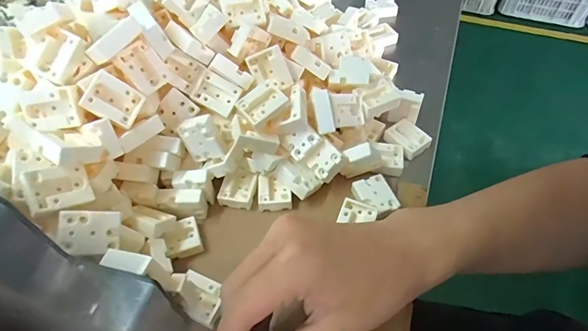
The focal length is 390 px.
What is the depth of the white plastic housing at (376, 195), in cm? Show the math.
Edge pixels: (358, 180), (380, 215)
Physical size ≈ 3.5 cm
Size in the image = √((380 - 358)² + (215 - 180)²) = 41 px
Distance from the camera = focal length · physical size / size in the image = 390 · 3.5 / 41 = 33.3 cm
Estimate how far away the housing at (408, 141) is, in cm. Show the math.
Edge pixels: (391, 125), (423, 151)
Physical size ≈ 3.8 cm
Size in the image = √((423 - 391)² + (151 - 125)²) = 41 px
Distance from the camera = focal length · physical size / size in the image = 390 · 3.8 / 41 = 36.1 cm
